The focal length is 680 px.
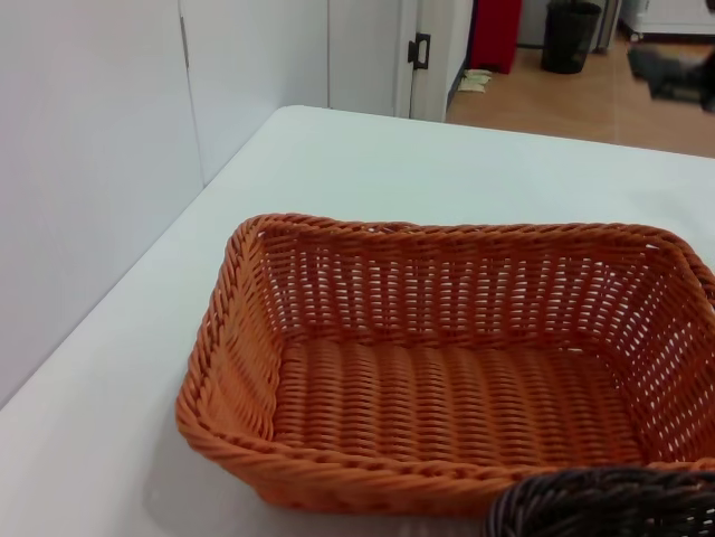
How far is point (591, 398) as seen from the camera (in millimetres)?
447

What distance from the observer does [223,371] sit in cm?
37.6

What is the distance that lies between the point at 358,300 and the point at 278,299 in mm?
55

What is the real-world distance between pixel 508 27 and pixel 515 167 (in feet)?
7.216

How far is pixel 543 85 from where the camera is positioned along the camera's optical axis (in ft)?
8.866

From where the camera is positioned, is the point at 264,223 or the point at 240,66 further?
the point at 240,66

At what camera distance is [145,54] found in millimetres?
530

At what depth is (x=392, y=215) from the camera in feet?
2.084

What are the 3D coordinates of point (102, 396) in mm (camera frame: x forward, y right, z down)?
(457, -165, 83)

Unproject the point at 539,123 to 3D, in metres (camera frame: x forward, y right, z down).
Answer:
(2.434, 0.671, -0.526)

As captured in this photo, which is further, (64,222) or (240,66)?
(240,66)

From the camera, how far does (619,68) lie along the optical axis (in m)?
2.828

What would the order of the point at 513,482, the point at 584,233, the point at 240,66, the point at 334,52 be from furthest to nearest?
1. the point at 334,52
2. the point at 240,66
3. the point at 584,233
4. the point at 513,482

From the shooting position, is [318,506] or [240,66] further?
[240,66]

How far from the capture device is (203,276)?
1.837ft

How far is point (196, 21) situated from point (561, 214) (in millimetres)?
372

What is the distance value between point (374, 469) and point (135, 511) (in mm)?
157

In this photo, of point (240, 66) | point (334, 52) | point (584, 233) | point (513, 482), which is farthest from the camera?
point (334, 52)

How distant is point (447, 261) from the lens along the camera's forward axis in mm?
458

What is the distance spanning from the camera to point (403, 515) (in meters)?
0.383

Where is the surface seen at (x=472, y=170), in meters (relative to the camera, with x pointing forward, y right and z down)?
(0.705, 0.126, -0.104)

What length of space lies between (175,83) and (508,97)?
87.61 inches

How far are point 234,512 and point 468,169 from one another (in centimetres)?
44.3
